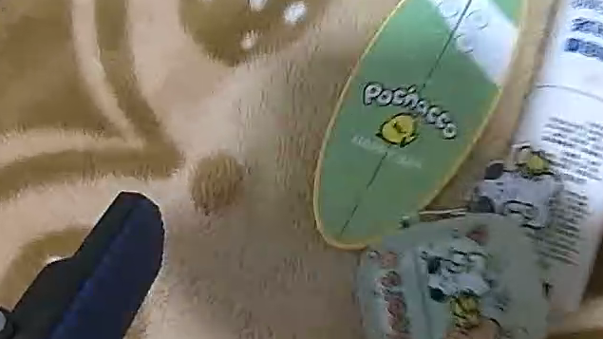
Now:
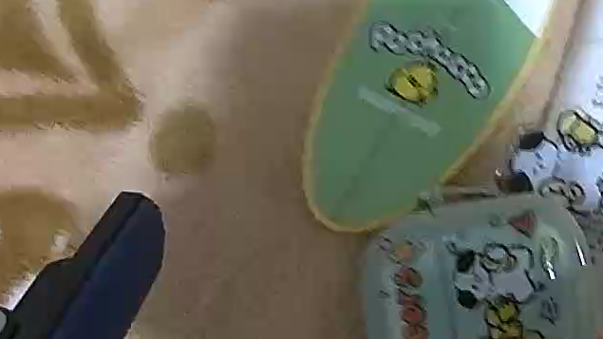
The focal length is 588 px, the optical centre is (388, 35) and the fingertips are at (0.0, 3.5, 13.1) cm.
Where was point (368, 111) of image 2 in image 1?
[362, 154]
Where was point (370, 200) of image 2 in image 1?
[365, 224]
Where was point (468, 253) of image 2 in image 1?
[436, 259]
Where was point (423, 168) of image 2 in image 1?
[406, 197]
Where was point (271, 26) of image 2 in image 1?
[283, 87]
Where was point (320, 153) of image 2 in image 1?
[325, 188]
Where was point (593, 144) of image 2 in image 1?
[543, 172]
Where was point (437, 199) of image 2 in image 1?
[415, 220]
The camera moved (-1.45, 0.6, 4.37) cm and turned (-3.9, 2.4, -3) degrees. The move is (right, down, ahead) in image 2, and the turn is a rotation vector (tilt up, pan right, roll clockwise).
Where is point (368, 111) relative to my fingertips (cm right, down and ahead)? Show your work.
In image 1: (362, 154)
Lens distortion: small
Without the rotation = (362, 154) rotated by (3.9, -2.4, 3) degrees = (333, 111)
Shift in x = 333 − 368 = -35 px
Pixels from centre = 333 − 388 = -55 px
Depth = (focal length × move right − pixels from centre × move ahead) / shift = (588 × (-1.45) − (-55) × 4.37) / (-35) = (-852.6 − (-240.35)) / (-35) = -612.25 / (-35) = 17.5 cm
Right of the camera = (x − centre x) × depth / focal length = (368 − 388) × 17.5 / 588 = -0.6 cm
Down from the camera = (y − centre y) × depth / focal length = (111 − 35) × 17.5 / 588 = 2.3 cm
Offset = (right, down, depth) − fingertips = (-0.6, 2.3, 17.5) − (0.0, 3.5, 13.1) = (-0.6, -1.2, 4.4) cm
Between the fingers? no
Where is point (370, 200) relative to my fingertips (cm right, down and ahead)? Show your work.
In image 1: (365, 224)
Lens distortion: small
Without the rotation = (365, 224) rotated by (3.9, -2.4, 3) degrees = (332, 179)
Shift in x = 332 − 370 = -38 px
Pixels from centre = 332 − 388 = -56 px
Depth = (focal length × move right − pixels from centre × move ahead) / shift = (588 × (-1.45) − (-56) × 4.37) / (-38) = (-852.6 − (-244.72)) / (-38) = -607.88 / (-38) = 16.0 cm
Right of the camera = (x − centre x) × depth / focal length = (370 − 388) × 16.0 / 588 = -0.5 cm
Down from the camera = (y − centre y) × depth / focal length = (200 − 35) × 16.0 / 588 = 4.5 cm
Offset = (right, down, depth) − fingertips = (-0.5, 4.5, 16.0) − (0.0, 3.5, 13.1) = (-0.5, 1.0, 2.9) cm
Between the fingers? no
